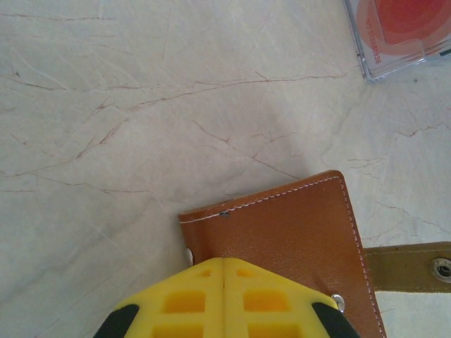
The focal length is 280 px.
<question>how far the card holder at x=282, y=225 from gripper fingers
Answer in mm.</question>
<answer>Approximately 30 mm.</answer>
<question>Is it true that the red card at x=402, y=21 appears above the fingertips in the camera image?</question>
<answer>Yep.</answer>
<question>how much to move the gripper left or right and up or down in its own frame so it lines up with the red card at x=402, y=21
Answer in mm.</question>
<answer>Right 101 mm, up 80 mm.</answer>
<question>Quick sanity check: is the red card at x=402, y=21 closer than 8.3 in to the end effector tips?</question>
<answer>Yep.</answer>
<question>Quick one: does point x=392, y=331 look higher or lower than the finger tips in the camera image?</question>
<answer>Lower.</answer>
